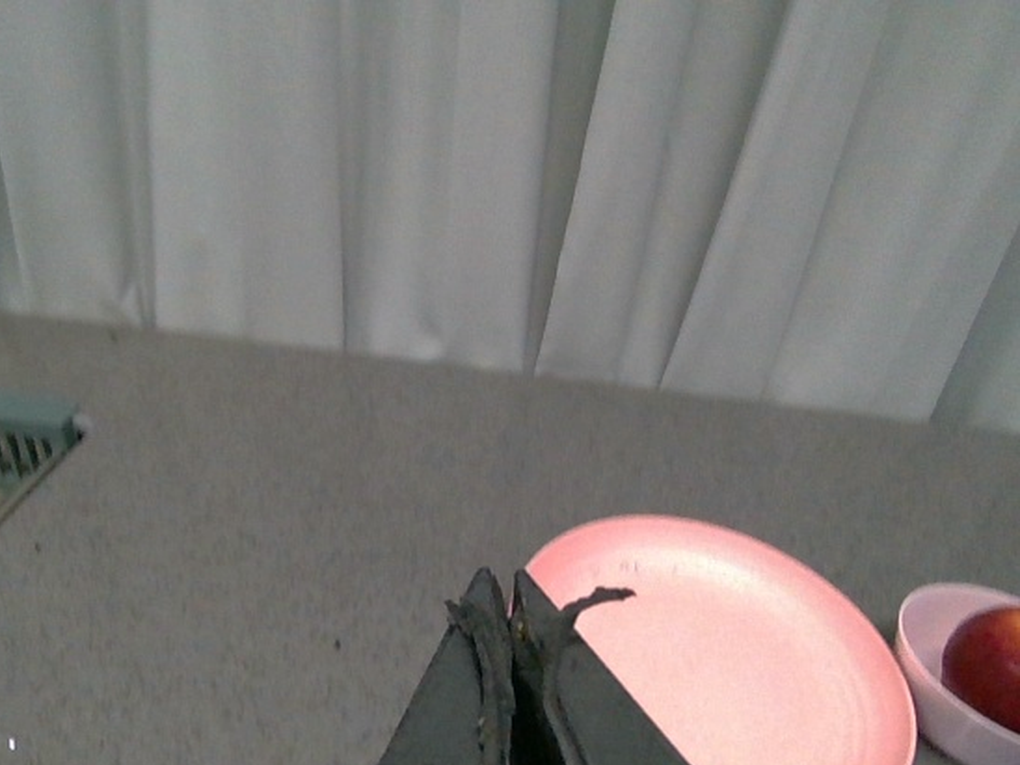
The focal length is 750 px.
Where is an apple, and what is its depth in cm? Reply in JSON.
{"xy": [979, 656], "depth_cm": 40.9}
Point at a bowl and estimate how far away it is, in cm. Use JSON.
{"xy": [935, 609], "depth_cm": 46.4}
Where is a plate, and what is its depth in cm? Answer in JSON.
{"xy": [769, 680], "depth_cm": 44.3}
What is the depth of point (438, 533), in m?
0.55
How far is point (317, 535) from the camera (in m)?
0.54
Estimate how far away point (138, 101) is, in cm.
68.5
